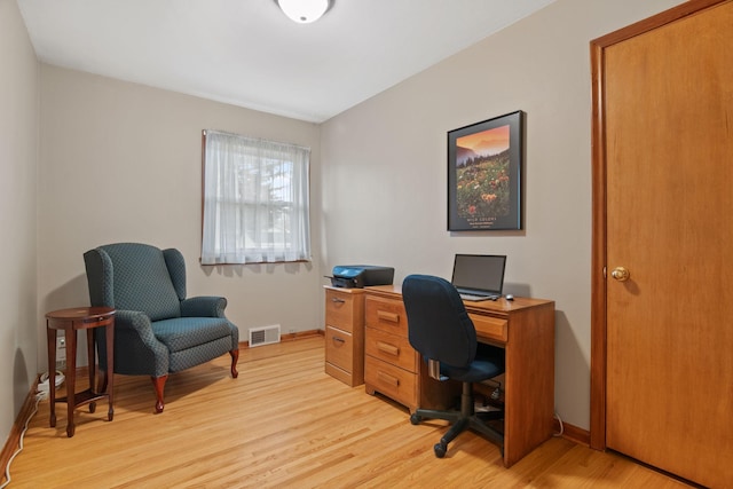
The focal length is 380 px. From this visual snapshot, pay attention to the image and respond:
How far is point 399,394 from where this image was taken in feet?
8.07

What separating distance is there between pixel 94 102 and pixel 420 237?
9.70 ft

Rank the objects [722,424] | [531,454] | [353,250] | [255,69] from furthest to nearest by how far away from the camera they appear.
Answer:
[353,250] → [255,69] → [531,454] → [722,424]

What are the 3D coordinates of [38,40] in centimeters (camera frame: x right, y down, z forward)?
(-231, -143, 265)

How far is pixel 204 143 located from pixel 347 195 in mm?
1491

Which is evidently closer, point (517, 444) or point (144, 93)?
point (517, 444)

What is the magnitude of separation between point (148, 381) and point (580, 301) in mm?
3123

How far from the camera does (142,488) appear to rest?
5.46ft

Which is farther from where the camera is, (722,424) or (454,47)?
(454,47)

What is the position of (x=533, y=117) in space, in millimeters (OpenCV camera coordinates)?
(1028, -784, 2326)

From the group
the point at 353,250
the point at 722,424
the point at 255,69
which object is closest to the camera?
the point at 722,424

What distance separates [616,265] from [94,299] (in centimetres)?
320

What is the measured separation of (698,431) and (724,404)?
169 mm

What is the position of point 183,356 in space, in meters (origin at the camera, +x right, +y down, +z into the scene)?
(-1.26, 0.77, 2.59)

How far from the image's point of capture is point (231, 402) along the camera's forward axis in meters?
2.58

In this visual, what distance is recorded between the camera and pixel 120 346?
250 centimetres

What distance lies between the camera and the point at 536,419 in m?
2.01

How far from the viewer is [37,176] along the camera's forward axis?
2.91 meters

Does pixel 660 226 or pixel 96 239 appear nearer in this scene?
pixel 660 226

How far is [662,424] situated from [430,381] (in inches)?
45.9

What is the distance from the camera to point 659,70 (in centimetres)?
179

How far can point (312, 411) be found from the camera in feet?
7.98

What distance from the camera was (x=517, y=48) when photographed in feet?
7.90
